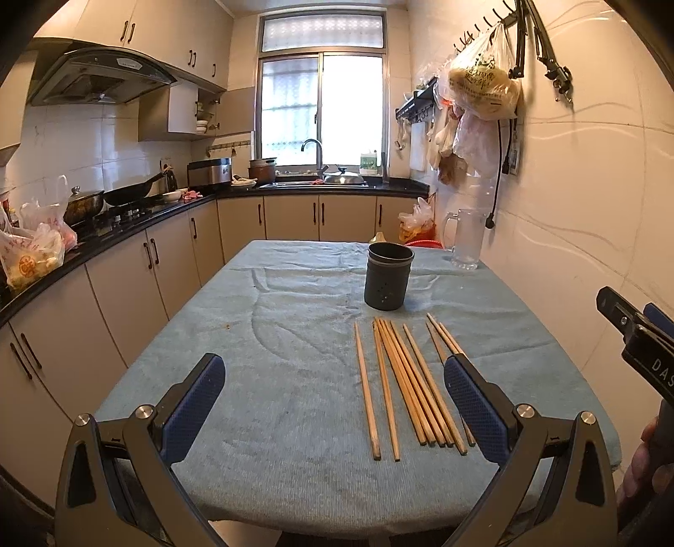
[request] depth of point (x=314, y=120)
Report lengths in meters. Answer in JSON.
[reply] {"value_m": 1.923}
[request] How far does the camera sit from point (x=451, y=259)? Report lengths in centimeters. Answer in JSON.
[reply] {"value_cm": 66.6}
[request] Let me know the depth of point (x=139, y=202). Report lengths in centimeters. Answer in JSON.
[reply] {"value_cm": 108.9}
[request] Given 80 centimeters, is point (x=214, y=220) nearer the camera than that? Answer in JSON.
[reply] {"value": false}
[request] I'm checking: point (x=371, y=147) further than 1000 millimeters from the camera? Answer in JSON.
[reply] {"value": true}
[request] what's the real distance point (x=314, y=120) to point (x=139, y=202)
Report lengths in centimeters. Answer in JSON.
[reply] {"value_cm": 155.3}
